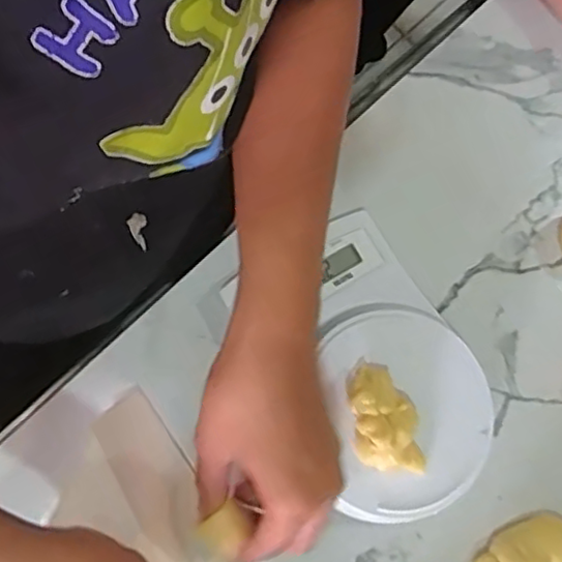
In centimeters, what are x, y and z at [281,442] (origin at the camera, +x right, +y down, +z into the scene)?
(-0.1, 7.8, 33.6)

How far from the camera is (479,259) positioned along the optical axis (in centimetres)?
49.9

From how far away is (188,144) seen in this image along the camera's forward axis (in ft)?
0.803

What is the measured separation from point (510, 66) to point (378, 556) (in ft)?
1.213

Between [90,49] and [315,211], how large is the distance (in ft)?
0.636

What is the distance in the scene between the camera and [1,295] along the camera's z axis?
0.936ft

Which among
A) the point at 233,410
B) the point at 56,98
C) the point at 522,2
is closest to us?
the point at 56,98

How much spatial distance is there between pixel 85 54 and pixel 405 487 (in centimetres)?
34.8

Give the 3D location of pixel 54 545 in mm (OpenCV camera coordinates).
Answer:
(-108, 125, 324)

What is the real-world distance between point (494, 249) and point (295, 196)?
0.217m

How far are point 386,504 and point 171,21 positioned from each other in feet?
1.127

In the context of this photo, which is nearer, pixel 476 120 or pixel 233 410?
pixel 233 410

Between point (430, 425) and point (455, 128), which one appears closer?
point (430, 425)

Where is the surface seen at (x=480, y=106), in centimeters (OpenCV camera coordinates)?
(15.5, -13.7, 51.7)

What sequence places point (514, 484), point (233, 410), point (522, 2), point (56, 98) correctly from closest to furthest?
point (56, 98), point (233, 410), point (514, 484), point (522, 2)

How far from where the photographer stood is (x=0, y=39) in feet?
0.528

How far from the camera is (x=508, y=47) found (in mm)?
524

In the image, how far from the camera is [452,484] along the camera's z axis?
445mm

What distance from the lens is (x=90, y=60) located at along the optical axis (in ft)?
0.587

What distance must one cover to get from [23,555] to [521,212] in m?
0.399

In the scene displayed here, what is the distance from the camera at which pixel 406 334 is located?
0.459m

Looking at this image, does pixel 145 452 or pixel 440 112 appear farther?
pixel 440 112

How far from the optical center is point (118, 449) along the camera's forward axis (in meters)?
0.414
